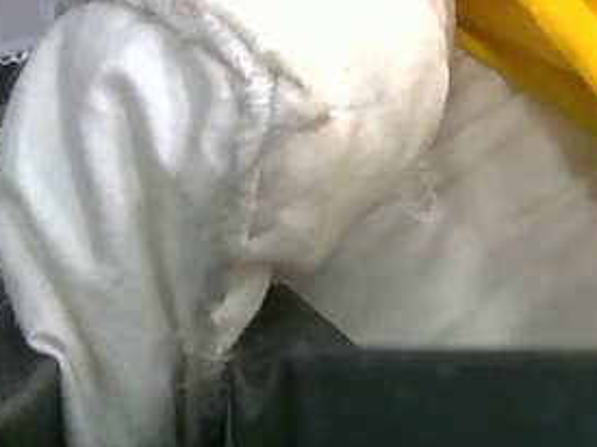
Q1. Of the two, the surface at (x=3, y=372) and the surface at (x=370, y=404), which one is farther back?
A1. the surface at (x=3, y=372)

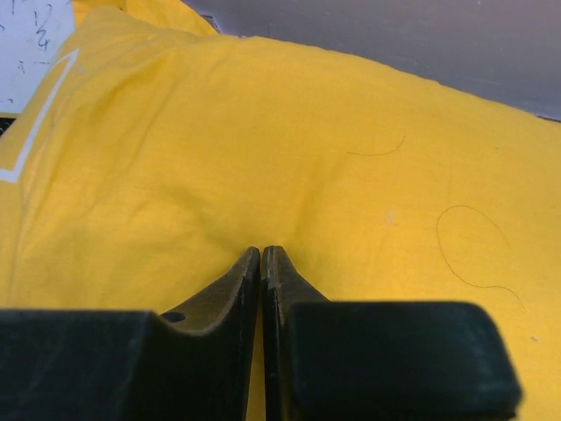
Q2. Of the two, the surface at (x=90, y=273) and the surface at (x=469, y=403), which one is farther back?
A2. the surface at (x=90, y=273)

